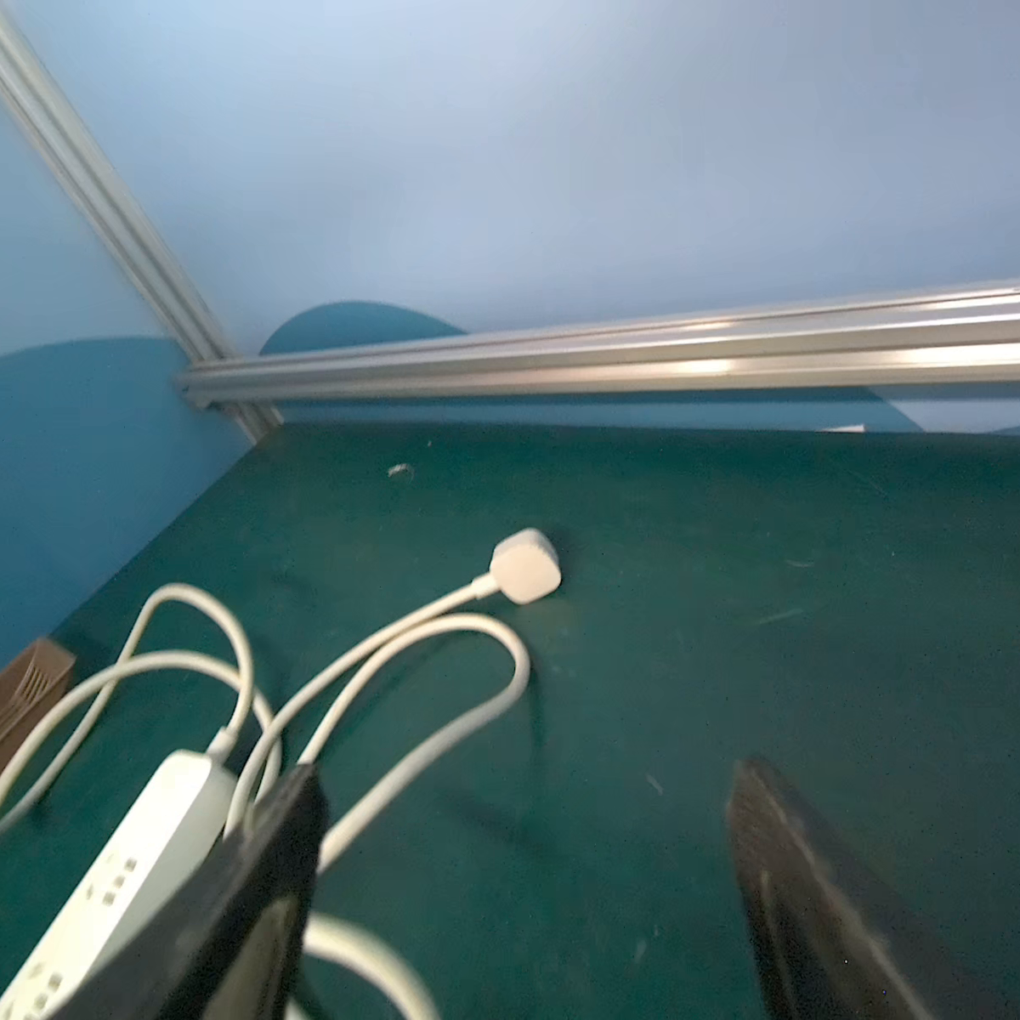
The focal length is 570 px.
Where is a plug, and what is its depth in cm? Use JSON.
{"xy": [524, 568], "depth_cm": 32.5}
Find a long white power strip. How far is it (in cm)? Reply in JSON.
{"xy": [161, 841], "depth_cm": 27.6}
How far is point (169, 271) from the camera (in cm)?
59.2
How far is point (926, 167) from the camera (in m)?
0.264
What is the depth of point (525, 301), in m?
0.417
